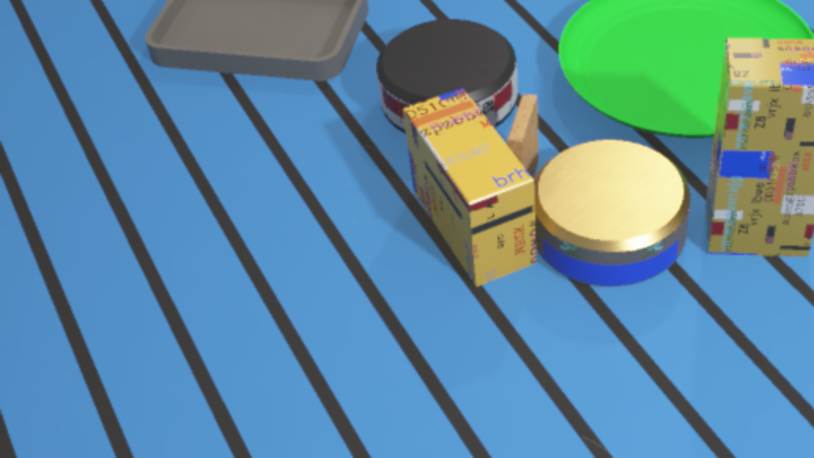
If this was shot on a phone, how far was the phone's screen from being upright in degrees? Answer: Approximately 45°
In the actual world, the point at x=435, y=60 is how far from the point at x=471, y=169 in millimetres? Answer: Approximately 133 millimeters
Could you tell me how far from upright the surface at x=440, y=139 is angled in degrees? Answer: Approximately 90°
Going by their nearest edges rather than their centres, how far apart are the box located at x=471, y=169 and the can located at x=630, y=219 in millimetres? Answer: Approximately 3 millimeters
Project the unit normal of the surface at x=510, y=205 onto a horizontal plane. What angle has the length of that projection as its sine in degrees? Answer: Approximately 90°
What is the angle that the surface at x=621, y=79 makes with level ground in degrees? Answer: Approximately 0°
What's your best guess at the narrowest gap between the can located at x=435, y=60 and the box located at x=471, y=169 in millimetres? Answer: Approximately 23 millimeters
